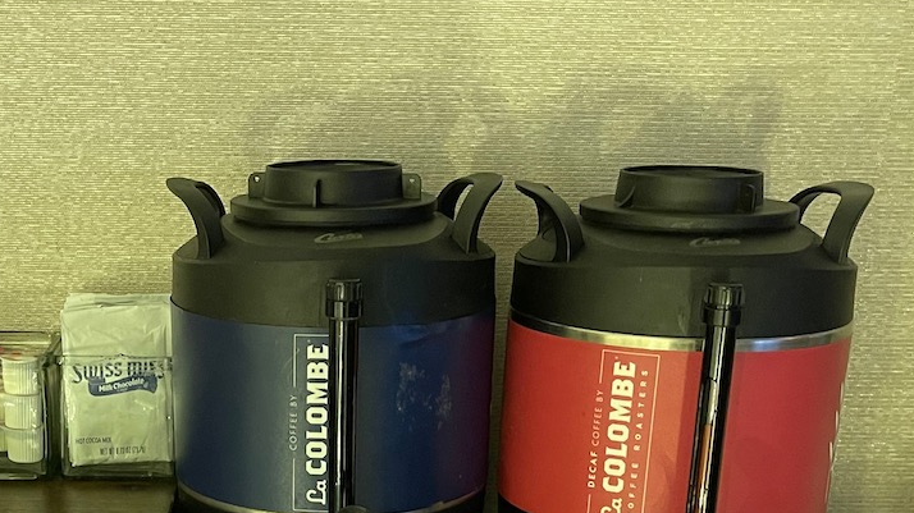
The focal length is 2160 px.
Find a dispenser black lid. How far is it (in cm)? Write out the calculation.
Position in the image: (689, 253)
Edges: (512, 265), (846, 250)
Apparent size = √((846 - 512)² + (265 - 250)²) = 334 px
Actual size ≈ 23.1 cm
Depth = focal length × actual size / apparent size = 2160 × 23.1 / 334 = 149.4 cm
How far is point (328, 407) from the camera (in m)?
1.485
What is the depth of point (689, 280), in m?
1.454
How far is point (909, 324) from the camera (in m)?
1.787
